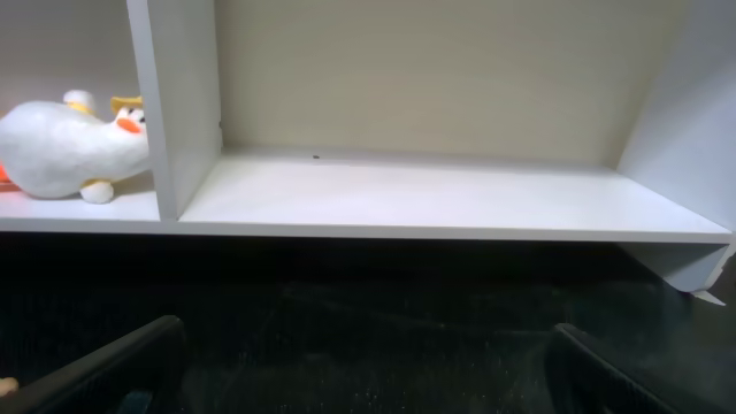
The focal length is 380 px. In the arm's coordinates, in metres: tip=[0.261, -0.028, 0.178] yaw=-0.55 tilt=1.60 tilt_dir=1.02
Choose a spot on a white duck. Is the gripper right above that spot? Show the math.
White duck: at (69, 137)
Spot straight below the gripper: below the image
Gap right in the image ≈ -0.231 m
Gap up in the image ≈ 0.200 m
Image right, in the arm's axes = (cos(yaw), sin(yaw)) = (cos(-0.55), sin(-0.55)) = (0.853, -0.523)
Image up, in the arm's axes = (-sin(yaw), cos(yaw)) = (0.523, 0.853)
Move = gap right × image right + gap up × image up = -0.231 × (0.853, -0.523) + 0.200 × (0.523, 0.853) = (-0.092, 0.291) m
Target = tip + move = (0.261, -0.028) + (-0.092, 0.291) = (0.169, 0.263) m
Distance to move = √((-0.092)² + 0.291²) = 0.305 m
Lined up (within 0.02 m)? 0.305 ≥ 0.02, so no
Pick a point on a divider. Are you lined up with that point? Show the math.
Divider: at (173, 104)
Spot straight below the gripper: below the image
Gap right in the image ≈ -0.151 m
Gap up in the image ≈ 0.209 m
Image right, in the arm's axes = (cos(yaw), sin(yaw)) = (cos(-0.55), sin(-0.55)) = (0.853, -0.523)
Image up, in the arm's axes = (-sin(yaw), cos(yaw)) = (0.523, 0.853)
Move = gap right × image right + gap up × image up = -0.151 × (0.853, -0.523) + 0.209 × (0.523, 0.853) = (-0.019, 0.257) m
Target = tip + move = (0.261, -0.028) + (-0.019, 0.257) = (0.242, 0.229) m
Distance to move = √((-0.019)² + 0.257²) = 0.258 m
Lined up (within 0.02 m)? 0.258 ≥ 0.02, so no
